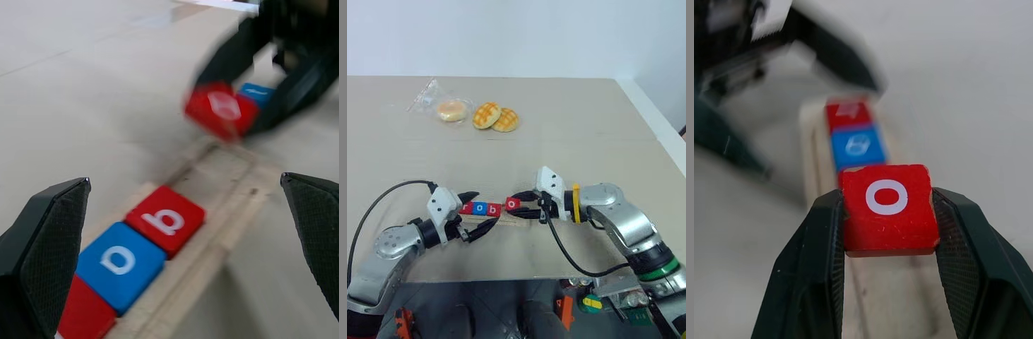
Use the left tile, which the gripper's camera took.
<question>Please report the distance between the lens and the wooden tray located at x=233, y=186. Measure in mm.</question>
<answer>approx. 172 mm</answer>
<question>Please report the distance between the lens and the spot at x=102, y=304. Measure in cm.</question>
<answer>approx. 10.6 cm</answer>
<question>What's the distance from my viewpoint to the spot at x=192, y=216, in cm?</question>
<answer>approx. 14.2 cm</answer>
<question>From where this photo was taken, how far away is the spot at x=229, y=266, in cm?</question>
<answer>approx. 13.1 cm</answer>
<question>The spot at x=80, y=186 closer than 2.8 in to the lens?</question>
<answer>no</answer>
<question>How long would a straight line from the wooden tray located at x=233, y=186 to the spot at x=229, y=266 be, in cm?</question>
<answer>approx. 5.5 cm</answer>
